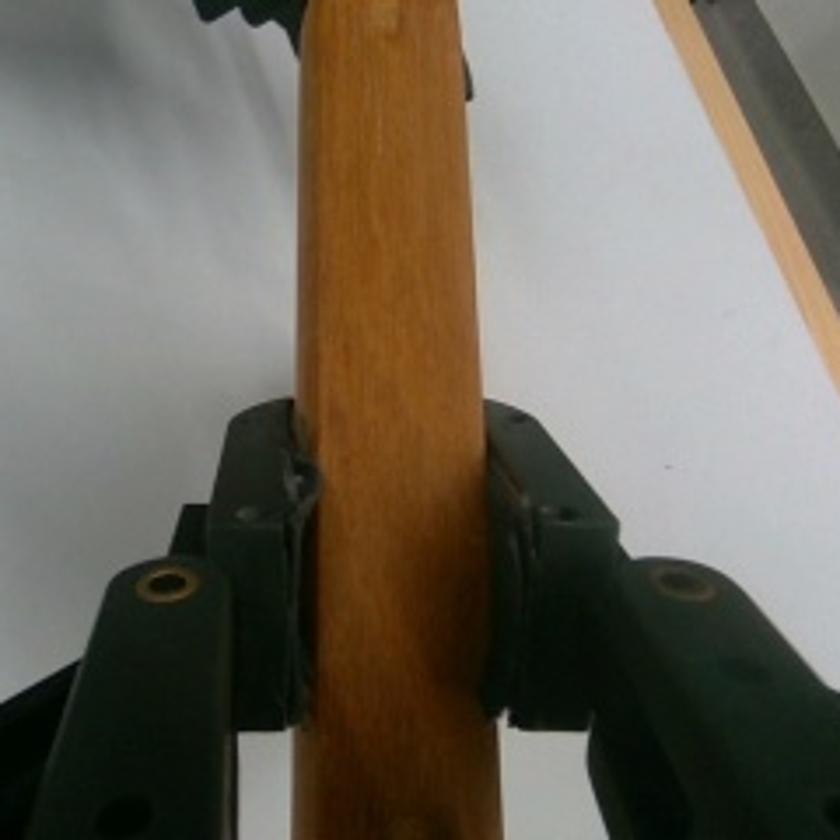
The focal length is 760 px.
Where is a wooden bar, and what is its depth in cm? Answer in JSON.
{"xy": [386, 264], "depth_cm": 10.2}
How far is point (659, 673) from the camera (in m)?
0.063
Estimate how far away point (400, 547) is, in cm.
8.9
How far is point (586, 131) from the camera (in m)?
0.386
